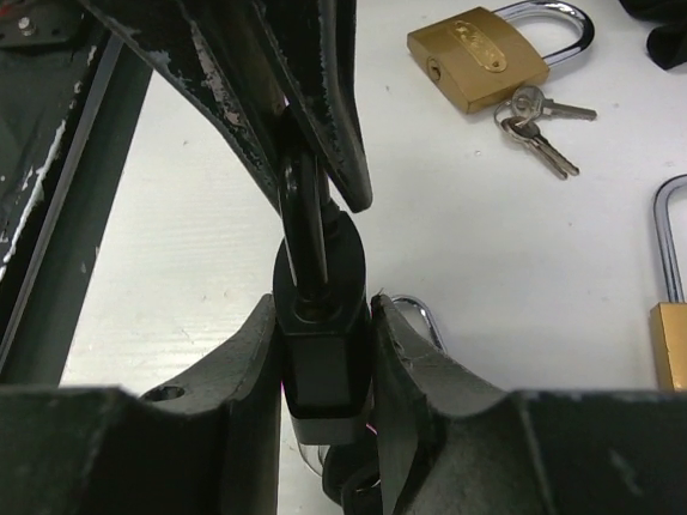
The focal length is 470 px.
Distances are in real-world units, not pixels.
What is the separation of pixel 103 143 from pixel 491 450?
11.82 inches

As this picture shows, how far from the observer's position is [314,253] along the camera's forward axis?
10.8 cm

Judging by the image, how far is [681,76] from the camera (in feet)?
0.827

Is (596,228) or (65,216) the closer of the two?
(596,228)

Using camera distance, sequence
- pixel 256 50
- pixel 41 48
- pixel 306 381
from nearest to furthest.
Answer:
1. pixel 256 50
2. pixel 306 381
3. pixel 41 48

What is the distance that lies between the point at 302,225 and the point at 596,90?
0.740 feet

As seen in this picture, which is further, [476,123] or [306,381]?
[476,123]

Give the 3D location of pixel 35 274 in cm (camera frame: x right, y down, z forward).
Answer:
(-16.2, 0.9, 24.1)

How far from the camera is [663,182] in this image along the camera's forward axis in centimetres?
22.0

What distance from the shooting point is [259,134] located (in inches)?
3.57

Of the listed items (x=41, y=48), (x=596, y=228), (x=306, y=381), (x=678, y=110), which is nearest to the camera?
(x=306, y=381)

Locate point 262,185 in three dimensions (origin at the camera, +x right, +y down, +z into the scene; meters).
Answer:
(-0.018, -0.016, 0.106)

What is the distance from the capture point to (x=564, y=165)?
8.93 inches

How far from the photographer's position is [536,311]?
19.4cm

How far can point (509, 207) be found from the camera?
0.220 metres

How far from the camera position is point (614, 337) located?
186mm

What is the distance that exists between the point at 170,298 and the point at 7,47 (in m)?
0.234

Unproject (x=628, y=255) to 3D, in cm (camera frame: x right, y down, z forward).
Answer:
(12.4, -0.1, 20.3)

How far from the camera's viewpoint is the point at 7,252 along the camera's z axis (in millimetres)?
230

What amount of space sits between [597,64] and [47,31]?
34.7 cm

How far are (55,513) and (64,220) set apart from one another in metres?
0.271

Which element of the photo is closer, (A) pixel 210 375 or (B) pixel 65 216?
(A) pixel 210 375

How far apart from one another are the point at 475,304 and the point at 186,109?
0.199 meters
